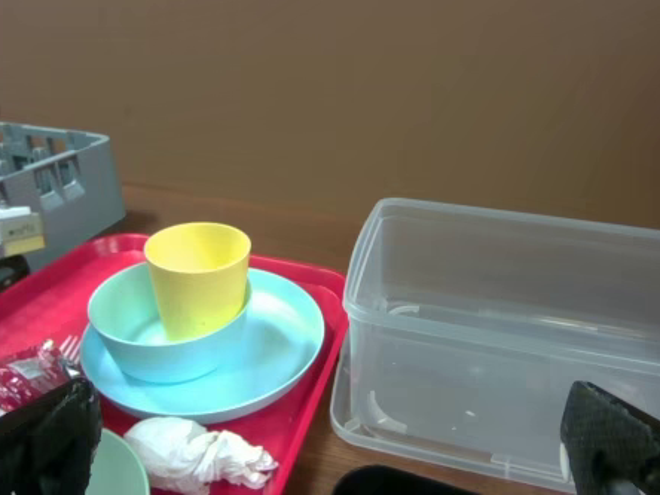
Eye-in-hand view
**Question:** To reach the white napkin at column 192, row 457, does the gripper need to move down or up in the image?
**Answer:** down

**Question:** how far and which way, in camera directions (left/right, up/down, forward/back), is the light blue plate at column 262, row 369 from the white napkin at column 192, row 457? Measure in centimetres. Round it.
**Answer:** right by 2, then up by 2, then forward by 10

